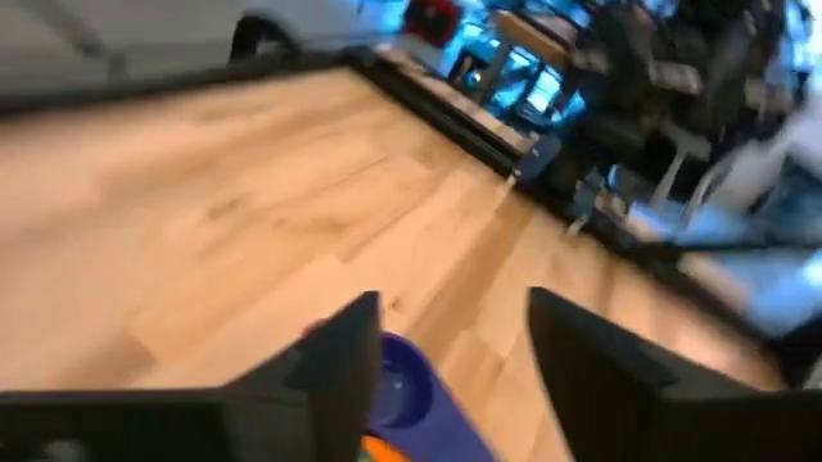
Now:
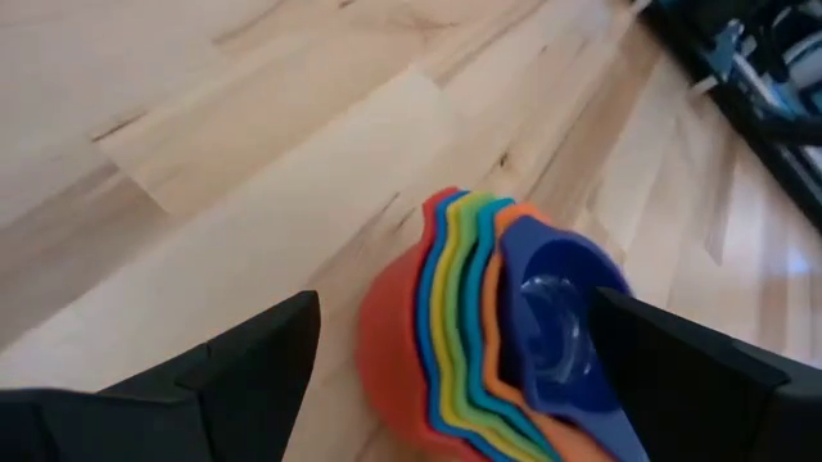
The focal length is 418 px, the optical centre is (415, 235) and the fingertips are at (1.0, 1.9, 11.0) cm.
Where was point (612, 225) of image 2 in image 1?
[492, 338]
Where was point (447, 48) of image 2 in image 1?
[351, 237]
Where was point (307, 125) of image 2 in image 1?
[248, 300]
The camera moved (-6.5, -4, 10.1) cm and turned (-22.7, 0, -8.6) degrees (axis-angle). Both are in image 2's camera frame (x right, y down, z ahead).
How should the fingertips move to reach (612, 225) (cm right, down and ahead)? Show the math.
Same point in image 1: (492, 338)
Lens distortion: small
Without the rotation = (492, 338) rotated by (22.7, 0, 8.6) degrees = (487, 181)
Shift in x = 487 − 612 = -125 px
Pixels from centre = 487 − 415 = 72 px
Depth = (focal length × move right − pixels from centre × move ahead) ÷ shift = (418 × (-6.5) − 72 × 10.1) ÷ (-125) = (-2717 − 727.2) ÷ (-125) = -3444.2 ÷ (-125) = 27.6 cm
Right of the camera = (x − centre x) × depth ÷ focal length = (612 − 415) × 27.6 ÷ 418 = 13.0 cm
Down from the camera = (y − centre y) × depth ÷ focal length = (225 − 235) × 27.6 ÷ 418 = -0.7 cm
Offset = (right, down, depth) − fingertips = (13.0, -0.7, 27.6) − (1.0, 1.9, 11.0) = (12.0, -2.6, 16.6) cm
Between the fingers? no
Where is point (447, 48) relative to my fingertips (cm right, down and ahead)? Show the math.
Same point in image 1: (351, 237)
Lens distortion: small
Without the rotation = (351, 237) rotated by (22.7, 0, 8.6) degrees = (359, 52)
Shift in x = 359 − 447 = -88 px
Pixels from centre = 359 − 415 = -56 px
Depth = (focal length × move right − pixels from centre × move ahead) ÷ shift = (418 × (-6.5) − (-56) × 10.1) ÷ (-88) = (-2717 − (-565.6)) ÷ (-88) = -2151.4 ÷ (-88) = 24.4 cm
Right of the camera = (x − centre x) × depth ÷ focal length = (447 − 415) × 24.4 ÷ 418 = 1.9 cm
Down from the camera = (y − centre y) × depth ÷ focal length = (48 − 235) × 24.4 ÷ 418 = -10.9 cm
Offset = (right, down, depth) − fingertips = (1.9, -10.9, 24.4) − (1.0, 1.9, 11.0) = (0.9, -12.8, 13.4) cm
Between the fingers? no
